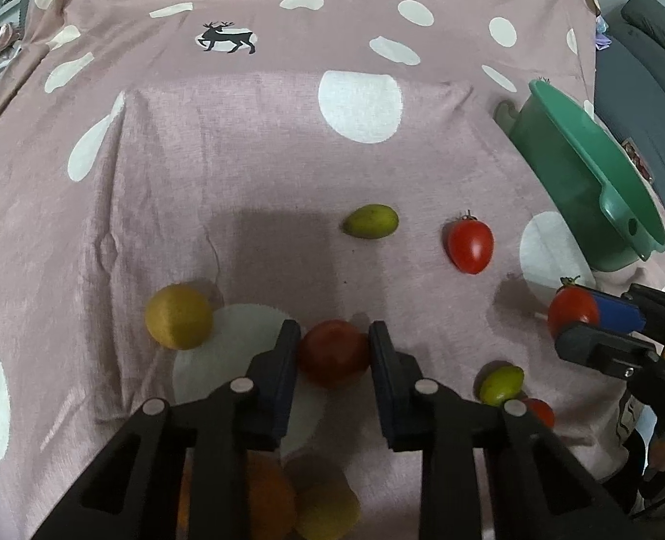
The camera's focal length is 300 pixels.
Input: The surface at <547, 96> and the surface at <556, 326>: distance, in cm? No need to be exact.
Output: About 27 centimeters apart.
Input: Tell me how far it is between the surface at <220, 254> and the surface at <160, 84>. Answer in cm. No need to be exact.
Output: Just about 13 centimeters.
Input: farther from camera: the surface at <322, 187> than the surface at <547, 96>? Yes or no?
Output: No
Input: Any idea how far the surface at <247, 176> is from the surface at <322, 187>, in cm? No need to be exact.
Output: Just about 4 centimeters.
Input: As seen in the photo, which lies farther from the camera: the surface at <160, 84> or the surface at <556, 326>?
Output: Farther: the surface at <160, 84>
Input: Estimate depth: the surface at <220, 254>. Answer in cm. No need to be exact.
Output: 14 centimeters from the camera.
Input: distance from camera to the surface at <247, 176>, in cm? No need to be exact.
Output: Somewhere near 16 centimeters.
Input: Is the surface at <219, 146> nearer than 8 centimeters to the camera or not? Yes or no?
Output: No
